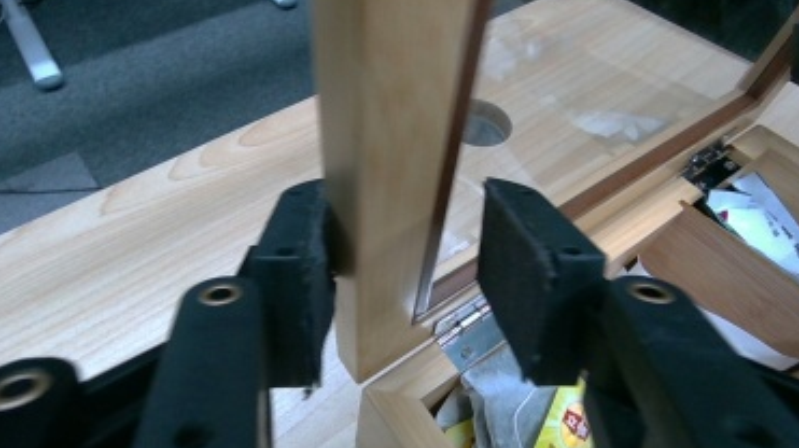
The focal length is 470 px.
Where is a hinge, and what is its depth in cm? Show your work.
Pixel: (468, 332)
Opposite edges: (454, 310), (484, 355)
Apparent size = sqrt((484 - 454)^2 + (355 - 310)^2) = 54 px
Physical size: about 1.7 cm
Depth = focal length * physical size / apparent size = 470 * 1.7 / 54 = 14.8 cm
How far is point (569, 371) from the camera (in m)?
0.09
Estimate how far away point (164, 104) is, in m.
1.27
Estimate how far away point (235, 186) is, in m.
0.28
